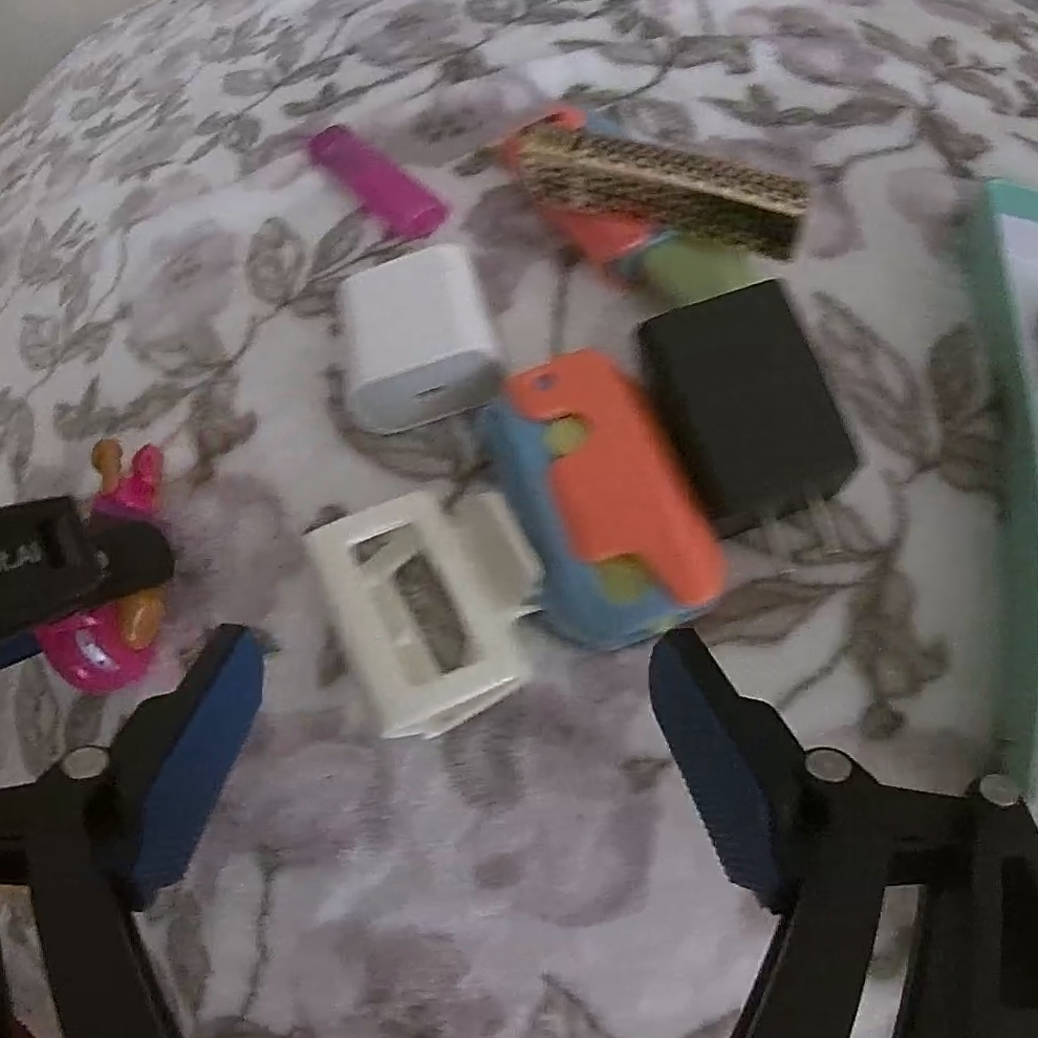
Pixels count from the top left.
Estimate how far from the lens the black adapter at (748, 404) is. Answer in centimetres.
13.4 centimetres
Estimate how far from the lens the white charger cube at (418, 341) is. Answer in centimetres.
16.8 centimetres
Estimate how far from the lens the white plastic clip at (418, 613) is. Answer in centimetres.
14.7 centimetres
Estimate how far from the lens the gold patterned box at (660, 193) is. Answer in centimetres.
15.7 centimetres
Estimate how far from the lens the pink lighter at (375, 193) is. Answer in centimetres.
22.6 centimetres
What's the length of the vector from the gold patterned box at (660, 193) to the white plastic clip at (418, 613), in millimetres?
125 millimetres
